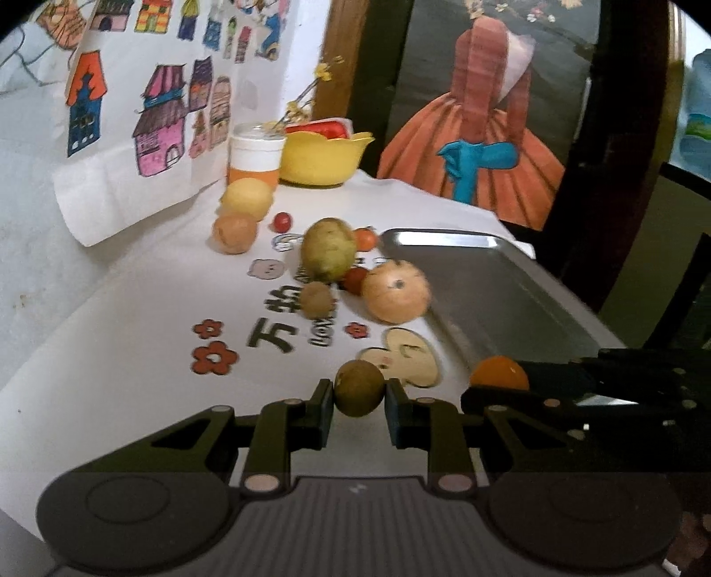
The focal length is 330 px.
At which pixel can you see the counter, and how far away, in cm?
(133, 337), 18.9 cm

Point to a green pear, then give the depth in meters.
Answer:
(328, 254), 0.267 meters

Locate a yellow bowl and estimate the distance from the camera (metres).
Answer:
(325, 160), 0.504 metres

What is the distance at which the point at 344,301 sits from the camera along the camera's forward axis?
279 mm

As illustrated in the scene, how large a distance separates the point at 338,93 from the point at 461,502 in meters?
0.749

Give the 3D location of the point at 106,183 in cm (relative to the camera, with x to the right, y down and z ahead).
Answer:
(-20.6, -10.2, 19.5)

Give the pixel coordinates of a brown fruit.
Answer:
(234, 233)

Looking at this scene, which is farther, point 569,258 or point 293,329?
point 569,258

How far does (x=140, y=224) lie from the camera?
267 mm

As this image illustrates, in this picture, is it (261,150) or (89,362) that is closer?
(89,362)

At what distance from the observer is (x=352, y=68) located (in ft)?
1.869

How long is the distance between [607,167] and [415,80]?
686mm

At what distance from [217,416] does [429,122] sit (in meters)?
0.956

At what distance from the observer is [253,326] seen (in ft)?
0.753

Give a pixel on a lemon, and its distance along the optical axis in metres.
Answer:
(247, 200), 0.354 metres

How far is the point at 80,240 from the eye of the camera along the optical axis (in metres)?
0.172

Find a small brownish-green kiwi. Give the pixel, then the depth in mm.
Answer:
(359,387), 150 mm

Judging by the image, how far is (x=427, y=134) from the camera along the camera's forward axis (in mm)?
841

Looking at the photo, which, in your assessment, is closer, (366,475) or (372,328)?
(366,475)

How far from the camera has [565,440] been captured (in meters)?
0.070

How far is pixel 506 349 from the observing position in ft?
0.853

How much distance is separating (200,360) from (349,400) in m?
0.106

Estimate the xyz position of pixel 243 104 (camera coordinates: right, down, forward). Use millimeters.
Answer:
(-183, -325, 428)
